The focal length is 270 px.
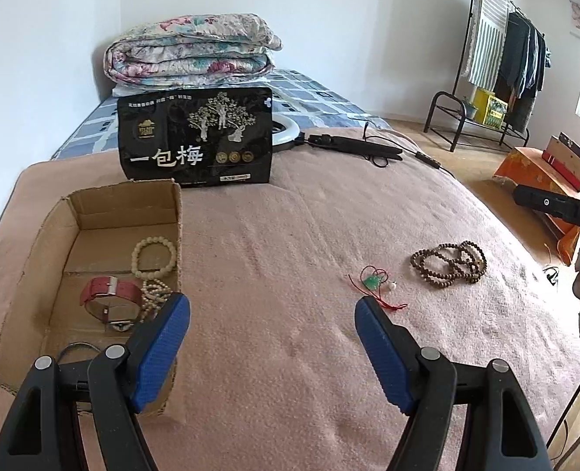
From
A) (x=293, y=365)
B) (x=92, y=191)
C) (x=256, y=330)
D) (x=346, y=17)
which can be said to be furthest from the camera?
(x=346, y=17)

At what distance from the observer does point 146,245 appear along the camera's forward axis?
0.956 feet

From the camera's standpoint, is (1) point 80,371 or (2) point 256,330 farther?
(2) point 256,330

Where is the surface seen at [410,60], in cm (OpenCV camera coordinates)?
(94.7, -131.7, 159.5)

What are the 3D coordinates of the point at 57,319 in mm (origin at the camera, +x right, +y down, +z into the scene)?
(-243, 93, 197)

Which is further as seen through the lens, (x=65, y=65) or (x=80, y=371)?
(x=65, y=65)

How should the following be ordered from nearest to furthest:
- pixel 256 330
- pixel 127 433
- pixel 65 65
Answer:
1. pixel 127 433
2. pixel 256 330
3. pixel 65 65

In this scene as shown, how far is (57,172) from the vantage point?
378mm

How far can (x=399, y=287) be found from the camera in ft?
0.987

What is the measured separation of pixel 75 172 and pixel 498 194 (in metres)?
1.947

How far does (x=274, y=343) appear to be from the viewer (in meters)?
0.236

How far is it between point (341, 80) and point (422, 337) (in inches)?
70.87

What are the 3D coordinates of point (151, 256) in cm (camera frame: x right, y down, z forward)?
(-15.8, 2.5, 28.1)

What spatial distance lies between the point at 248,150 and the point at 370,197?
0.690 feet

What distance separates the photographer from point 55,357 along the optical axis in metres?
0.164

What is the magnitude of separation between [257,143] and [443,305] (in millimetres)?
339

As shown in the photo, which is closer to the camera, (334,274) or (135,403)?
(135,403)

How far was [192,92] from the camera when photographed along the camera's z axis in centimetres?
32.7

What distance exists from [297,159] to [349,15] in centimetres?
153.4

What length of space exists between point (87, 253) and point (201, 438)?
0.252 metres

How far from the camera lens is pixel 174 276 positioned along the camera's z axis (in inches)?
10.58

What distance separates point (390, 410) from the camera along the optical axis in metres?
0.195

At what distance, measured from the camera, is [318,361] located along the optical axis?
228mm
